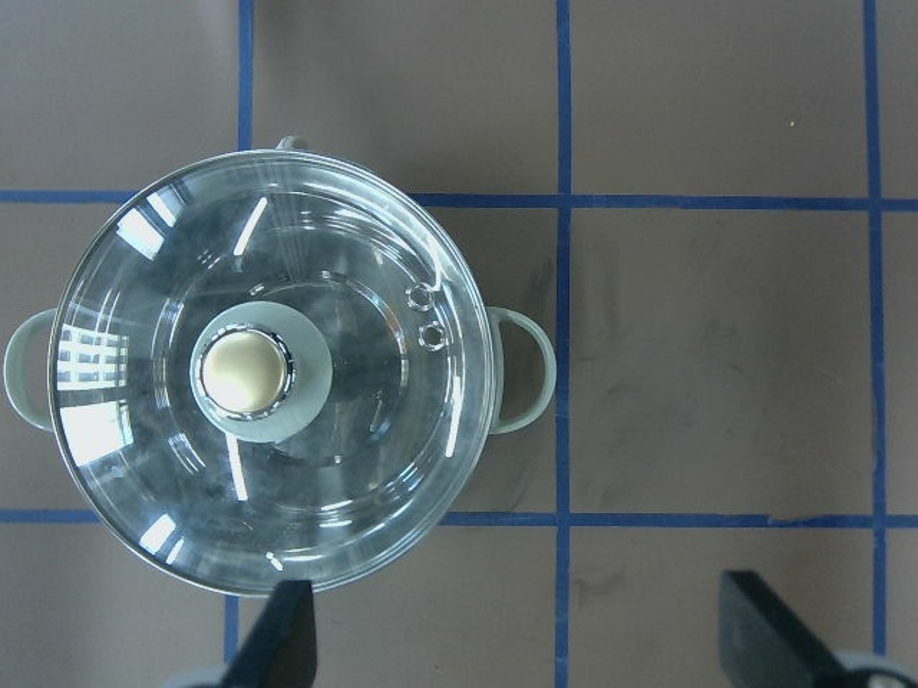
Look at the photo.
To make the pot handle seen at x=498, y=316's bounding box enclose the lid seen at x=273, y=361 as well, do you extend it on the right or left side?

left

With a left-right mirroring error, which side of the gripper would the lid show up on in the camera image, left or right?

right

